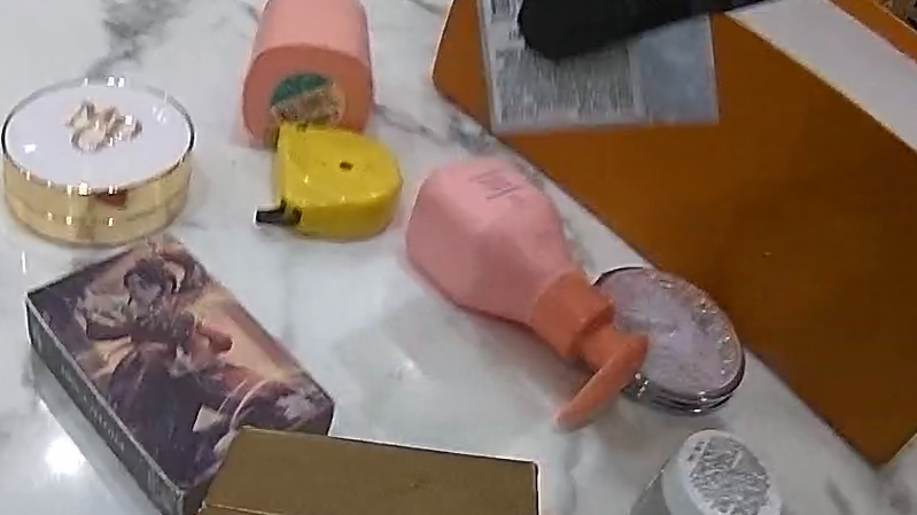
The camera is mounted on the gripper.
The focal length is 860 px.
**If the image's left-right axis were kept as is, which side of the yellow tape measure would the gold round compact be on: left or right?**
left

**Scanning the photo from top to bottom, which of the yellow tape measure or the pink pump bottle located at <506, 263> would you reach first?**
the yellow tape measure

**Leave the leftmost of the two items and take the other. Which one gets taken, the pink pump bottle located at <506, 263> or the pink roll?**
the pink pump bottle

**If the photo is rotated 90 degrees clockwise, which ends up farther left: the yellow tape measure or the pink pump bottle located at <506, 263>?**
the pink pump bottle

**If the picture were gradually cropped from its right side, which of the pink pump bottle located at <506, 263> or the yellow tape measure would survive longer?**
the yellow tape measure

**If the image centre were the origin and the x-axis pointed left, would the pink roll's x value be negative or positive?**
positive

